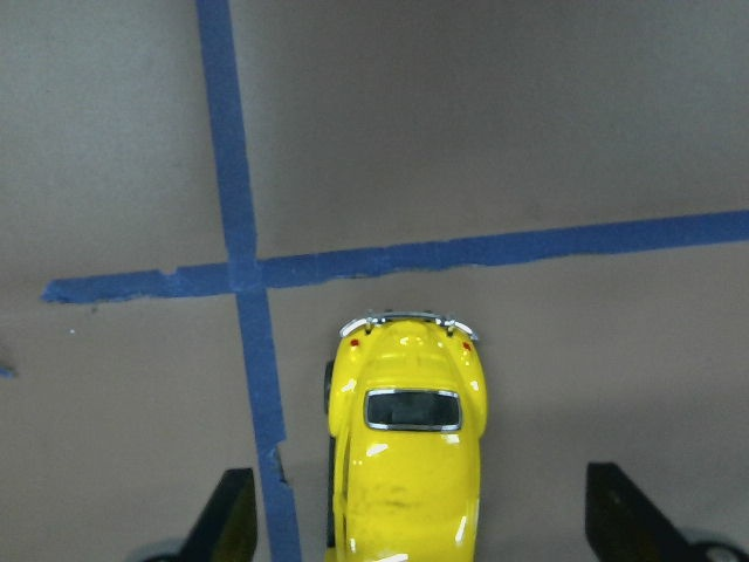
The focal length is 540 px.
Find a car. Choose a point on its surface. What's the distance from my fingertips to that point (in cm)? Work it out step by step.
Where the fingertips would meet: at (418, 480), depth ≈ 16.0 cm
Car: at (404, 392), depth ≈ 14.5 cm
Ahead = object depth - fingertip depth = 14.5 - 16.0 = -1.5 cm
Right of the fingertips ≈ -0.5 cm
Down from the fingertips ≈ -2.9 cm
Total distance = √(ahead² + right² + down²) = √((-1.5)² + (-0.5)² + (-2.9)²) = 3.3 cm
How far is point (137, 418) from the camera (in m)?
0.174
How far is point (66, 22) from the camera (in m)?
0.163
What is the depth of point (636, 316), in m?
0.175
